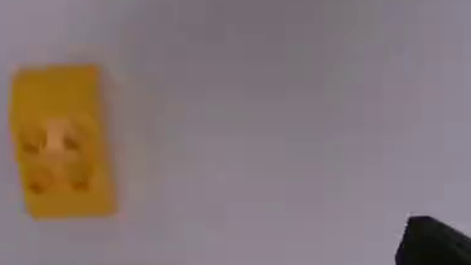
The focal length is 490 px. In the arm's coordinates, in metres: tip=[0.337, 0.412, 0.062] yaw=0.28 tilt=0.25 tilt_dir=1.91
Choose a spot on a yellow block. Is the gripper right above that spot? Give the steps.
Yellow block: at (62, 141)
Spot straight below the gripper: (174, 109)
Gap right in the picture ≈ -0.041 m
Gap up in the picture ≈ -0.007 m
Picture right, in the arm's axes = (cos(yaw), sin(yaw)) = (cos(0.28), sin(0.28)) = (0.961, 0.276)
Picture up, in the arm's axes = (-sin(yaw), cos(yaw)) = (-0.276, 0.961)
Move = gap right · picture right + gap up · picture up = -0.041 · (0.961, 0.276) + (-0.007) · (-0.276, 0.961) = (-0.037, -0.018) m
Target = tip + move = (0.337, 0.412) + (-0.037, -0.018) = (0.300, 0.394) m
Distance to move = √((-0.037)² + (-0.018)²) = 0.041 m
Lined up (within 0.02 m)? 0.041 ≥ 0.02, so no
